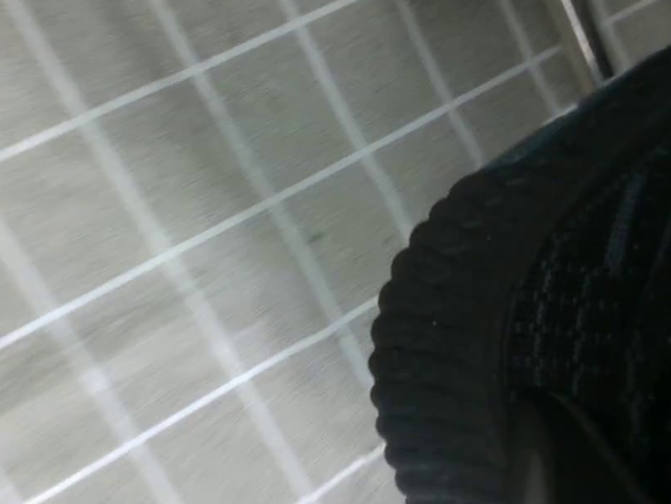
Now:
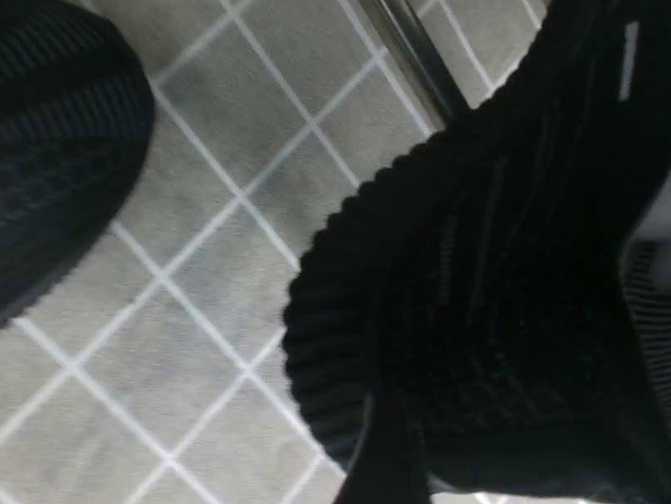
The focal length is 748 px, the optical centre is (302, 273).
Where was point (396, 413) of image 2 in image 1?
on the gripper
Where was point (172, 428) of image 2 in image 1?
out of view
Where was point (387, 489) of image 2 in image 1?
on the gripper
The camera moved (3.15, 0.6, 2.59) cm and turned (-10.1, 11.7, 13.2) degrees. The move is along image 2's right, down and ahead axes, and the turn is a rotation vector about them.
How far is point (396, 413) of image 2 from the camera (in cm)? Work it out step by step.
In image 1: it moves with the camera, so can't triangulate
Estimated depth ~ 10.6 cm
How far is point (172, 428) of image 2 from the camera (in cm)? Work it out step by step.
In image 1: out of view, so can't triangulate
Estimated depth ~ 25.6 cm
